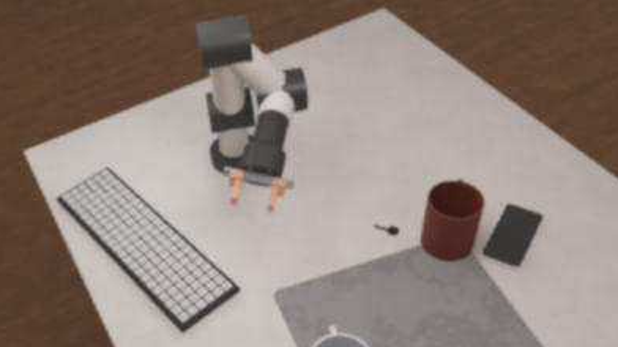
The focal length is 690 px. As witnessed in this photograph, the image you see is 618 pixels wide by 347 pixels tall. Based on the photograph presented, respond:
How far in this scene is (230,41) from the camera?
1.163 metres

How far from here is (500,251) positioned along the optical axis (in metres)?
1.268

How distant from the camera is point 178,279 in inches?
47.64

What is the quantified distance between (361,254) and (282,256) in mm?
141

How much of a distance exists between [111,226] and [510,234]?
0.730m

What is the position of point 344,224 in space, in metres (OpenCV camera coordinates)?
(0.064, 0.097, 1.324)

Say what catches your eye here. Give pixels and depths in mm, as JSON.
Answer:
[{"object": "mug", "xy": [446, 231], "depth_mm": 1207}, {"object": "keyboard", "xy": [148, 249], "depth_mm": 1259}]

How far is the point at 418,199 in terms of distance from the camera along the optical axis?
136.9 centimetres

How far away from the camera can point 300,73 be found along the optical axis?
4.196ft

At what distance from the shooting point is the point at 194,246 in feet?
4.161

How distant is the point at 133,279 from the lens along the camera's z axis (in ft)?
4.000

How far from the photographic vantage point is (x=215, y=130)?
1340 millimetres

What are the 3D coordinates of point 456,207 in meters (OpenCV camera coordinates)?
(0.256, 0.062, 1.287)
